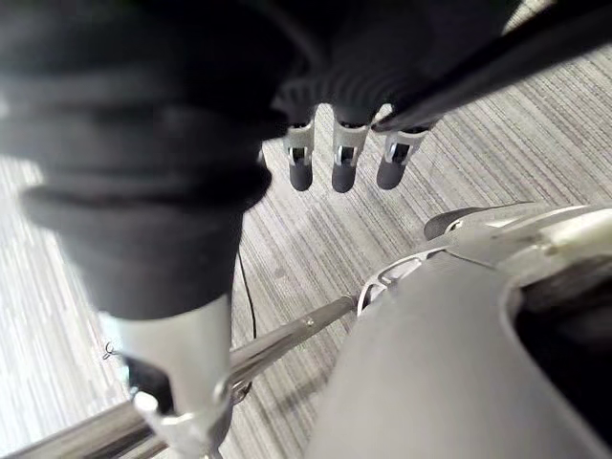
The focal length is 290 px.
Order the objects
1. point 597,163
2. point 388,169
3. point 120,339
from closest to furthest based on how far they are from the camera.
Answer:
point 120,339 < point 388,169 < point 597,163

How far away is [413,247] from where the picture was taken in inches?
23.04

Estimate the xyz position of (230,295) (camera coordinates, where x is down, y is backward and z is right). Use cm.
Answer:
(1.5, -7.9, -1.8)

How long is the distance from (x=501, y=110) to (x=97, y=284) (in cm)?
65.2

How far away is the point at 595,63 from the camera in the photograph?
442 millimetres

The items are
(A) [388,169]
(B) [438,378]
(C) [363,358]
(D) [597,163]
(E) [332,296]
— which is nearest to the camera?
(B) [438,378]

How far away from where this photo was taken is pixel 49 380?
1.104 metres

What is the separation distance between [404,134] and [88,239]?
0.133 m

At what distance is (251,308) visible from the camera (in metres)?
0.761

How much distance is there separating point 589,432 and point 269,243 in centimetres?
70.6

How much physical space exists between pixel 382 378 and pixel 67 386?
135.9cm

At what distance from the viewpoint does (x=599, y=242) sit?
0.488 ft

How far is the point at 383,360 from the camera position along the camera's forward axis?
0.126 metres

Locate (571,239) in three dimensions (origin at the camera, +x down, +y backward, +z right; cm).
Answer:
(-0.1, -15.6, 14.9)

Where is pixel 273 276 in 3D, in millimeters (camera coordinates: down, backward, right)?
(93, -749, -63)

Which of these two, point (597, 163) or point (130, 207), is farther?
point (597, 163)

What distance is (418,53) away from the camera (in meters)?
0.064

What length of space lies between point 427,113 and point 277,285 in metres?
0.681

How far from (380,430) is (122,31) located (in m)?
0.123

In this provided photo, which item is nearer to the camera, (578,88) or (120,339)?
(120,339)

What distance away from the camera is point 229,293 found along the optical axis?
0.254ft

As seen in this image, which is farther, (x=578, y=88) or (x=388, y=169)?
(x=578, y=88)

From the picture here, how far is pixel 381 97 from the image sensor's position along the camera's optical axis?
0.080 metres
